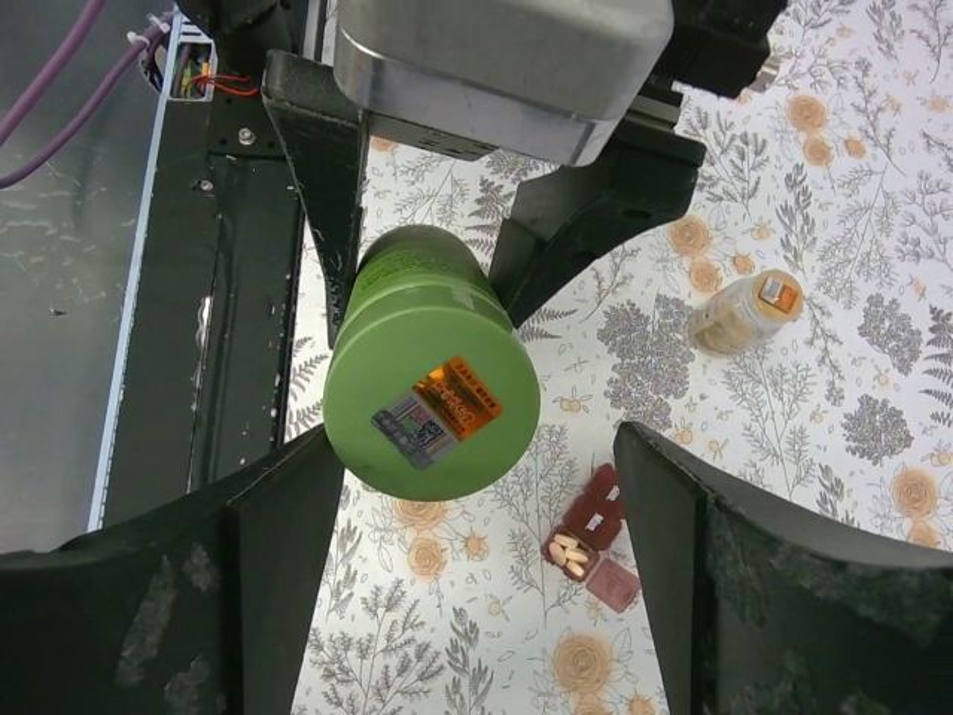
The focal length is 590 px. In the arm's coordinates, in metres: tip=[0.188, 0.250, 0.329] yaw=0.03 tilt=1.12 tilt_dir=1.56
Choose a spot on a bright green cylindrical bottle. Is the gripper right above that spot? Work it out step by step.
Bright green cylindrical bottle: pixel (432, 388)
Where the gripper would land: (475, 439)
Gap right in the picture ~ -0.011 m
Gap up in the picture ~ 0.009 m
Picture right, in the arm's axes = (cos(yaw), sin(yaw)) = (cos(0.03), sin(0.03)) = (1.000, 0.030)
Picture up, in the arm's axes = (-sin(yaw), cos(yaw)) = (-0.030, 1.000)
Move = gap right * picture right + gap up * picture up = -0.011 * (1.000, 0.030) + 0.009 * (-0.030, 1.000) = (-0.011, 0.009) m
Goal = tip + move = (0.188, 0.250) + (-0.011, 0.009) = (0.177, 0.259) m
Length of the move = sqrt((-0.011)**2 + 0.009**2) = 0.014 m
Lined up (within 0.02 m)? 0.014 < 0.02, so yes
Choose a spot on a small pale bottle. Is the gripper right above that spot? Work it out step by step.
Small pale bottle: pixel (755, 306)
Where the gripper would land: (475, 439)
Gap right in the picture ~ 0.215 m
Gap up in the picture ~ 0.121 m
Picture right, in the arm's axes = (cos(yaw), sin(yaw)) = (cos(0.03), sin(0.03)) = (1.000, 0.030)
Picture up, in the arm's axes = (-sin(yaw), cos(yaw)) = (-0.030, 1.000)
Move = gap right * picture right + gap up * picture up = 0.215 * (1.000, 0.030) + 0.121 * (-0.030, 1.000) = (0.211, 0.127) m
Goal = tip + move = (0.188, 0.250) + (0.211, 0.127) = (0.399, 0.377) m
Length of the move = sqrt(0.211**2 + 0.127**2) = 0.246 m
Lined up (within 0.02 m)? 0.246 >= 0.02, so no
